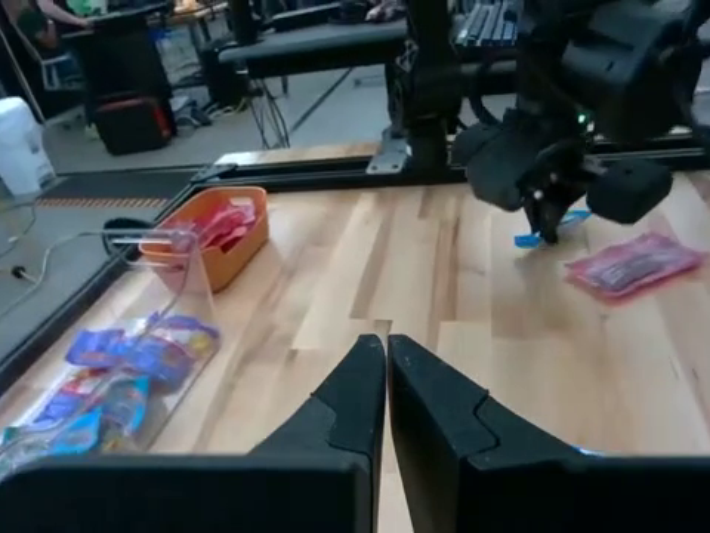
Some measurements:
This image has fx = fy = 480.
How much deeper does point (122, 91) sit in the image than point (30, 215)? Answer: 0.75 m
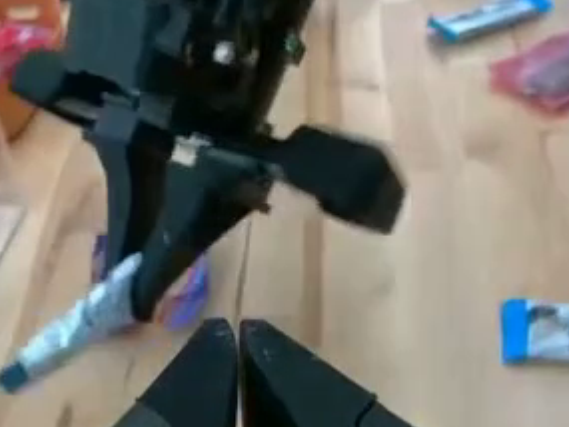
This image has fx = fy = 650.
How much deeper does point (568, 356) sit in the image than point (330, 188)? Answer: 0.08 m
